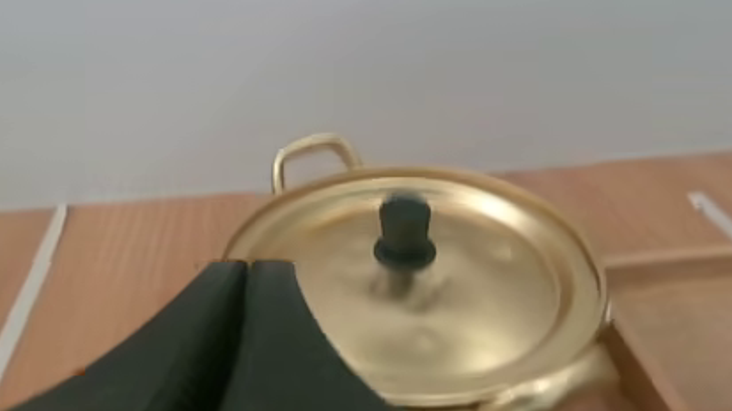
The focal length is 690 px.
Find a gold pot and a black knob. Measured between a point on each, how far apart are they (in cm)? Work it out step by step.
Gold pot: pixel (451, 287), depth ≈ 29.1 cm
Black knob: pixel (404, 248), depth ≈ 29.9 cm
Difference in the image plane ≈ 2.4 cm
Depth difference = 29.9 − 29.1 = 0.8 cm
Distance = √(difference in the image plane² + depth difference²) = √(2.4² + 0.8²) = 2.5 cm
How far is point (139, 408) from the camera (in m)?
0.07
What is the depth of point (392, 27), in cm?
47.2
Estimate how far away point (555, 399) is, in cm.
21.4
